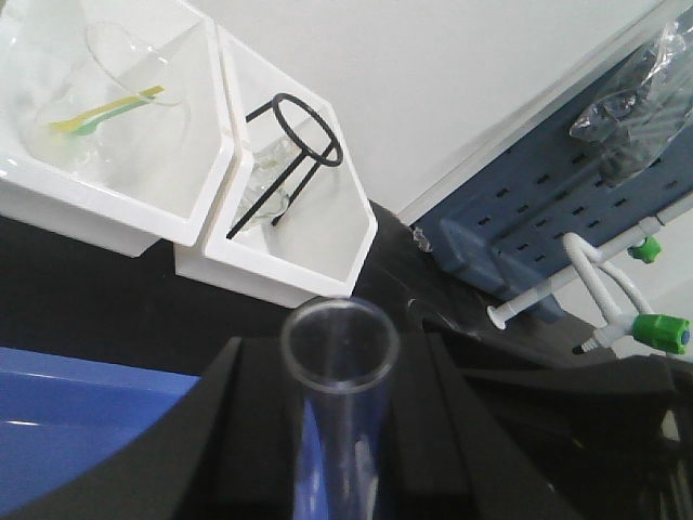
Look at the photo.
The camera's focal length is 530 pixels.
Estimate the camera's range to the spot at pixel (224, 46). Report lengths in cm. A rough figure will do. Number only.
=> 47
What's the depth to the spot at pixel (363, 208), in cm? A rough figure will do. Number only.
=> 48
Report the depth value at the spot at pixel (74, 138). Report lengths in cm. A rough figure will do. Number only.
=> 40
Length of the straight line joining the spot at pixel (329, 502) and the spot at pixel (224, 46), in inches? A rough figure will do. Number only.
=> 18
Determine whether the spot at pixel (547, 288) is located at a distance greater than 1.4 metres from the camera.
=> nope
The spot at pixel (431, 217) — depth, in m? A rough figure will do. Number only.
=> 0.84
